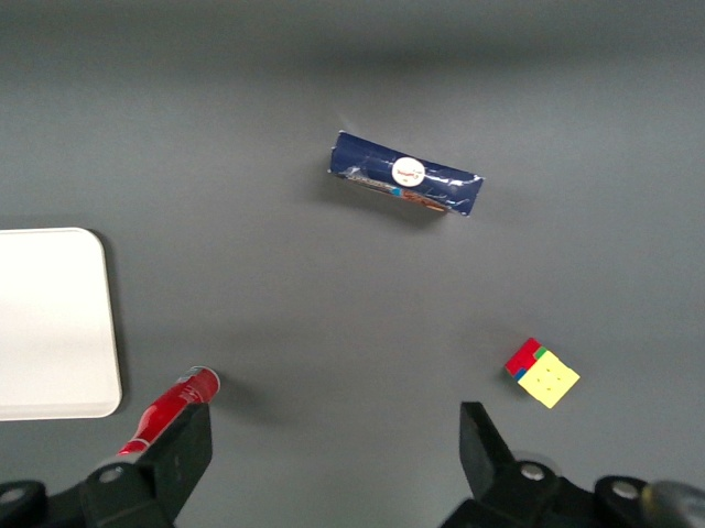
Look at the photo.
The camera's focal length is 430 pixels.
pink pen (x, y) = no pink pen in view
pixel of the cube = 542,373
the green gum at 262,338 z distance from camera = green gum not found
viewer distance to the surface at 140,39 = 51.4 cm
